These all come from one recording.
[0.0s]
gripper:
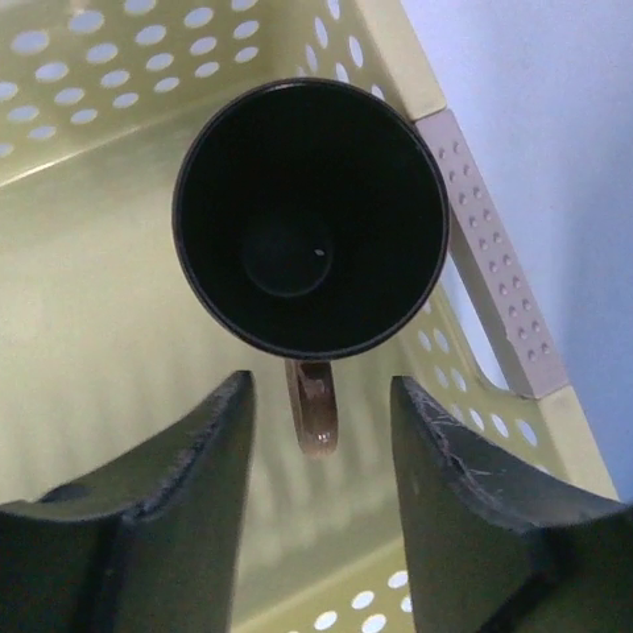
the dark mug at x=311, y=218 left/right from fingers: Left: 0.4 cm.
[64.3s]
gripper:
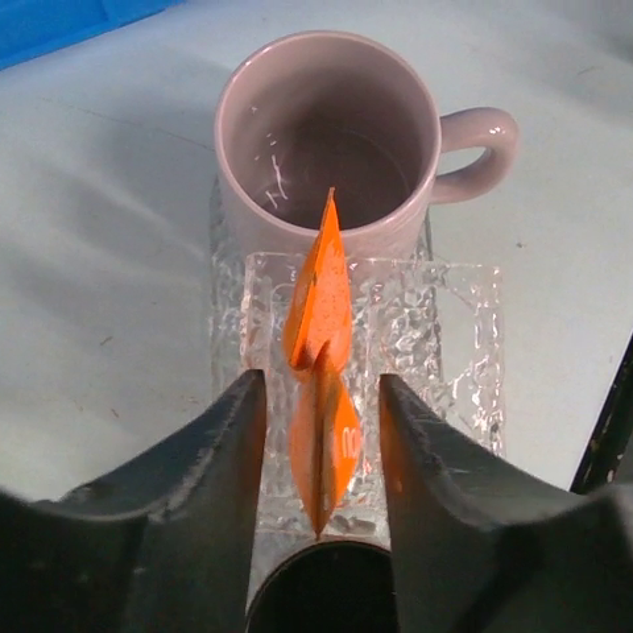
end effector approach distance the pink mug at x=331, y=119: 16.7 cm.
